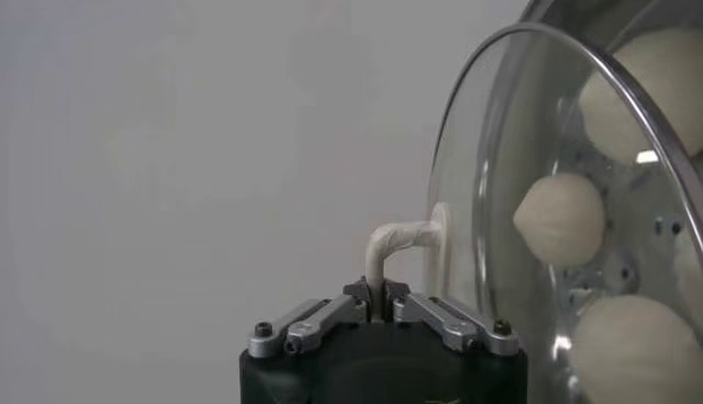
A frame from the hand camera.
Q1. quick q: pixel [82, 198] farther from cam than pixel [546, 271]?
A1. Yes.

Q2. So how far away from us is pixel [42, 317] in this picture in cm?
A2. About 49.8 cm.

Q3. How far into the scene is pixel [410, 157], counting from the camera in cm?
A3. About 50.2 cm.

Q4. Depth estimate for pixel [43, 103], please. (in cm)
A4. About 48.3 cm.

Q5. Tell me how far into the scene pixel [252, 239] sits, measured from the camera. (in cm)
A5. About 50.2 cm.

Q6. Estimate, in the real 3D scene, the distance from pixel [481, 18] to pixel [410, 157]. (in cm)
A6. About 21.4 cm.

